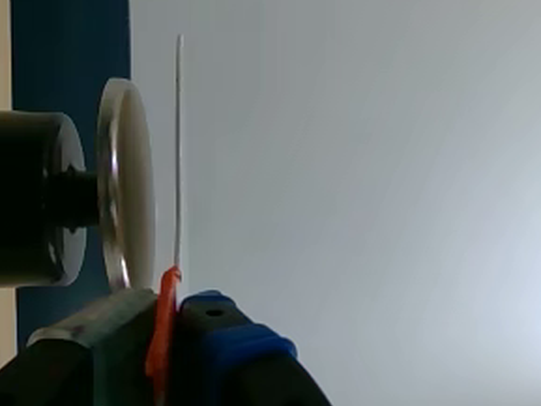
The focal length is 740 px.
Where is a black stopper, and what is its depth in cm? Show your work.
Pixel: (6, 193)
Endpoints: (7, 113), (7, 285)
Apparent span = 285 - 113 = 172 px
Actual span: about 3.4 cm
Depth = focal length * actual span / apparent span = 740 * 3.4 / 172 = 14.6 cm
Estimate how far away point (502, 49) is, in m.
1.131
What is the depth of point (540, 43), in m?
1.120
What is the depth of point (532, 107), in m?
1.226
